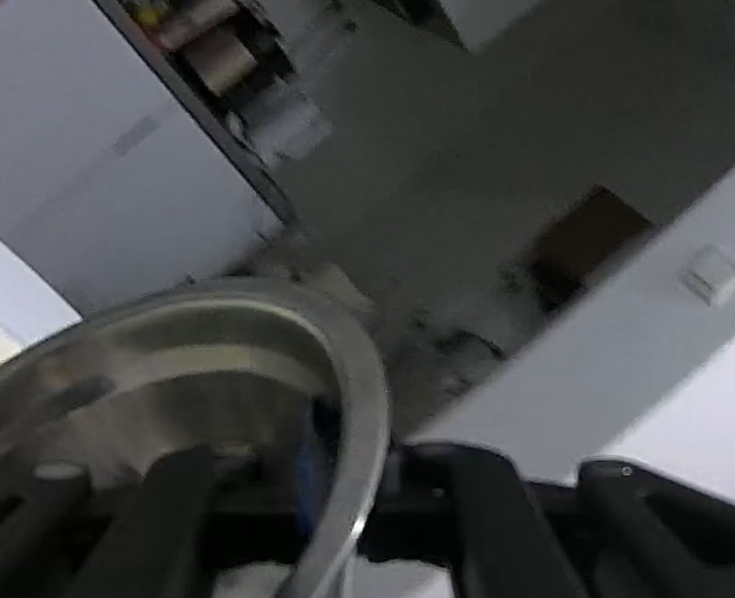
Question: Depth of the bowl at (160, 390) from the viewer?
1) 0.3 ft
2) 0.4 ft
3) 0.6 ft
Answer: 3)

Question: Between the spot at pixel (166, 151) and the spot at pixel (710, 24), what's closest to the camera?
1) the spot at pixel (166, 151)
2) the spot at pixel (710, 24)
Answer: 1)

Question: Which of these is closer to the viewer: the spot at pixel (376, 495) or the spot at pixel (327, 69)?
1) the spot at pixel (327, 69)
2) the spot at pixel (376, 495)
Answer: 2)

Question: which of the spot at pixel (130, 190) and the spot at pixel (482, 327) does the camera see from farther away
1) the spot at pixel (130, 190)
2) the spot at pixel (482, 327)
Answer: 2)

